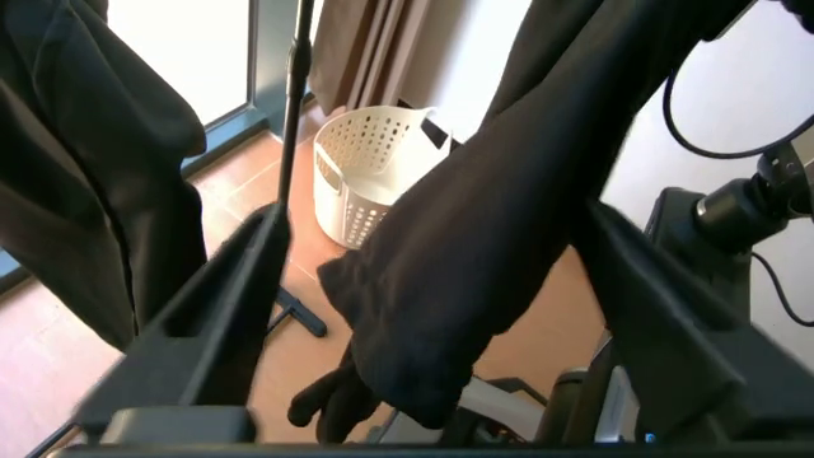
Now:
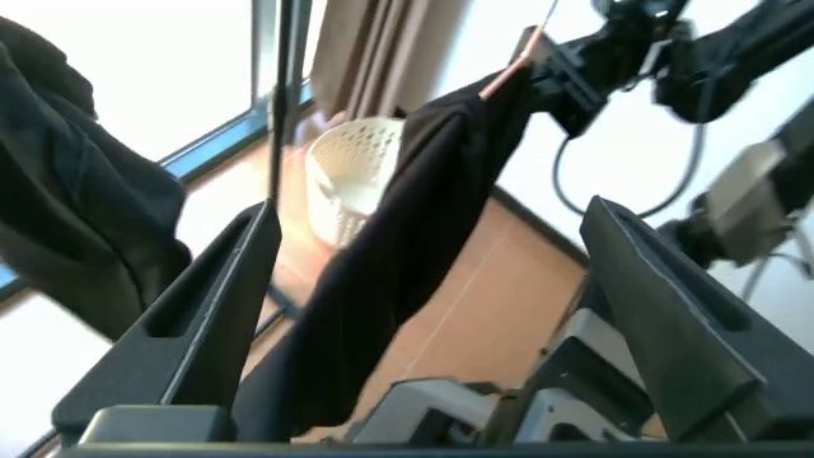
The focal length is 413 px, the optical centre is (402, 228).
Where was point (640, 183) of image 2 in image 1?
[657, 166]
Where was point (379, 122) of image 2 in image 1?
[384, 111]
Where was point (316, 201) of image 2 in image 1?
[322, 193]
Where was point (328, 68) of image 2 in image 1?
[329, 57]
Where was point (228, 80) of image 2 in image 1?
[224, 72]
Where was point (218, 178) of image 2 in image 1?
[216, 174]
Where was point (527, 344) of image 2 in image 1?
[545, 338]
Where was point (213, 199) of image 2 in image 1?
[211, 195]
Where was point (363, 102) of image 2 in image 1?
[365, 93]
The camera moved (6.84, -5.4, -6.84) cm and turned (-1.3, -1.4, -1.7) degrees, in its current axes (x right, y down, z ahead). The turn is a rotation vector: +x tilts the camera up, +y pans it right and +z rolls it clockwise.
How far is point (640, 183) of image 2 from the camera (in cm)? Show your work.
Match in image 1: (657, 166)
Lens distortion: small
Without the rotation = (657, 166) rotated by (1.3, 1.4, 1.7) degrees = (674, 163)
Parallax in x = 674 - 640 = 34 px
Pixels from centre = 674 - 402 = 272 px
Depth = (focal length * move right - pixels from centre * move ahead) / parallax = (413 * 6.84 - 272 * (-6.84)) / 34 = (2824.92 - (-1860.48)) / 34 = 4685.4 / 34 = 137.8 cm
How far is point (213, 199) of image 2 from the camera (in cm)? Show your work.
Match in image 1: (211, 195)
Lens distortion: small
Without the rotation = (211, 195) rotated by (1.3, 1.4, 1.7) degrees = (224, 181)
Parallax in y = 181 - 199 = -18 px
Pixels from centre = 181 - 228 = -47 px
Depth = (focal length * move down - pixels from centre * move ahead) / parallax = (413 * (-5.4) - (-47) * (-6.84)) / (-18) = (-2230.2 - 321.48) / (-18) = -2551.68 / (-18) = 141.8 cm
